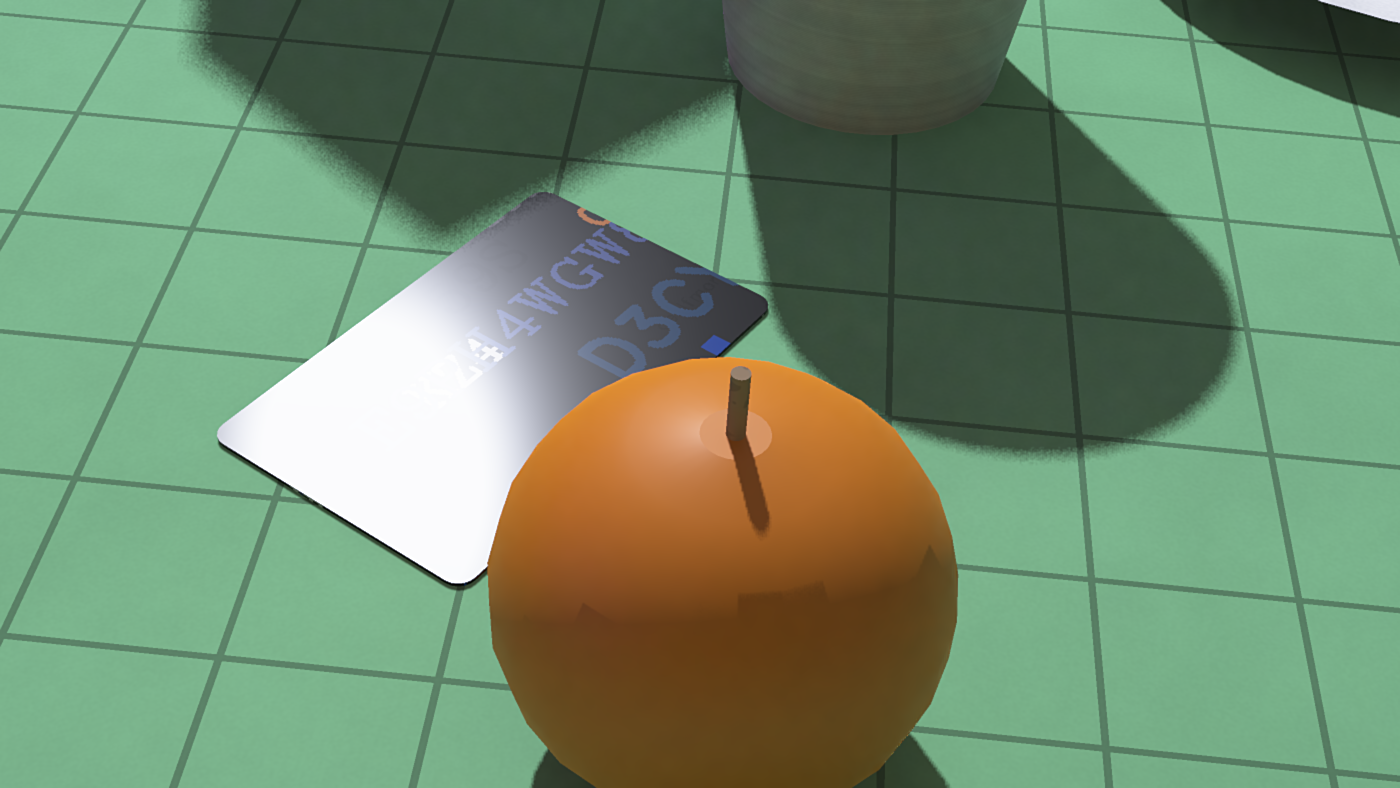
Q1. Estimate the distance between the camera and the card at 481,376. (in cm)
A1. 31.7 cm, roughly.

Q2. Estimate the distance between the camera and the point at 696,305. (in cm)
A2. 33.4 cm, roughly.

Q3. Estimate the distance between the camera and the point at 84,411. (in cm)
A3. 30.8 cm, roughly.

Q4. Estimate the distance between the camera and the point at 316,414. (in cm)
A4. 30.9 cm, roughly.

Q5. Estimate the distance between the camera and the point at 1357,233. (in cm)
A5. 36.0 cm, roughly.

Q6. Estimate the distance between the camera and the point at 489,355. (in cm)
A6. 32.1 cm, roughly.

Q7. Distance of the point at 971,275 from the lens in cm?
A7. Roughly 34.5 cm.

